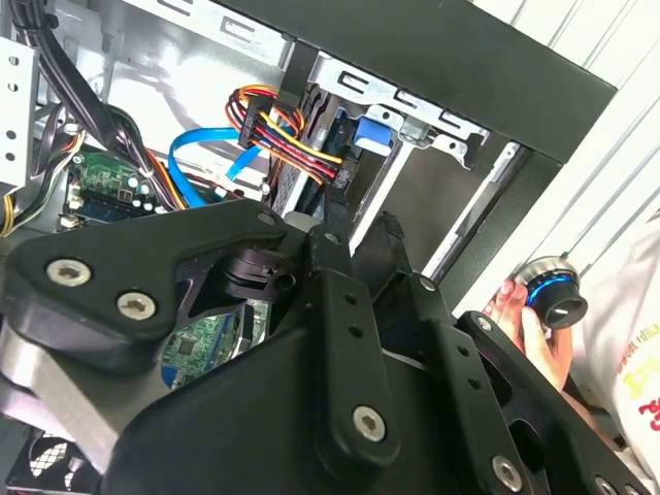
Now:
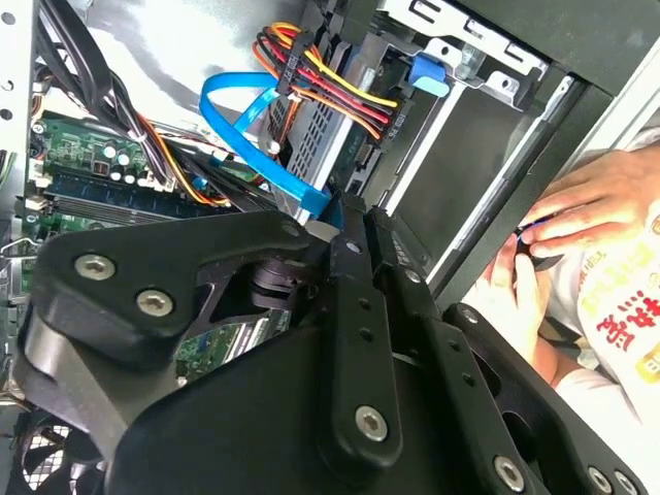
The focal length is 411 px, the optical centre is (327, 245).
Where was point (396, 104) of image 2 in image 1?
[341, 161]
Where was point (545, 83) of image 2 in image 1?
[487, 147]
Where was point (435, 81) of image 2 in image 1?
[375, 143]
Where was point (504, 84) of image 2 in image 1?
[452, 146]
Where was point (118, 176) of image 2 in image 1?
[138, 204]
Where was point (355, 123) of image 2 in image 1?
[308, 176]
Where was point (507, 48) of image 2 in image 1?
[442, 116]
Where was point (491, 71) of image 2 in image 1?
[437, 134]
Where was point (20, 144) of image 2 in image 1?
[18, 177]
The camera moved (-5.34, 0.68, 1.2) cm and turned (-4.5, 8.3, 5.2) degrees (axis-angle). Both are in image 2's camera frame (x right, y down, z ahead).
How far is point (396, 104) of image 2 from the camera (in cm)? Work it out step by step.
Match in image 1: (341, 161)
Lens distortion: small
Corrected for the turn = (341, 161) rotated by (4.5, -8.3, -5.2) degrees = (272, 128)
Shift in x = 272 - 396 = -124 px
Pixels from centre = 272 - 327 = -55 px
Depth = (focal length * move right - pixels from centre * move ahead) / shift = (411 * (-5.34) - (-55) * 1.2) / (-124) = (-2194.74 - (-66)) / (-124) = -2128.74 / (-124) = 17.2 cm
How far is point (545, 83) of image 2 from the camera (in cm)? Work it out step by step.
Match in image 1: (487, 147)
Lens distortion: small
Corrected for the turn = (487, 147) rotated by (4.5, -8.3, -5.2) degrees = (414, 106)
Shift in x = 414 - 545 = -131 px
Pixels from centre = 414 - 327 = 87 px
Depth = (focal length * move right - pixels from centre * move ahead) / shift = (411 * (-5.34) - 87 * 1.2) / (-131) = (-2194.74 - 104.4) / (-131) = -2299.14 / (-131) = 17.6 cm
